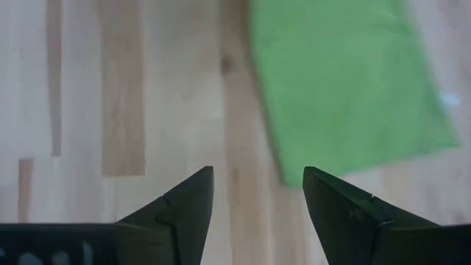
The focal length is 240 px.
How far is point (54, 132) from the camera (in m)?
0.258
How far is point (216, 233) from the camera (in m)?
0.254
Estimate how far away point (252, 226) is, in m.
0.257
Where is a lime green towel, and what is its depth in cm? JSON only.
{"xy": [357, 115], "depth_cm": 27.5}
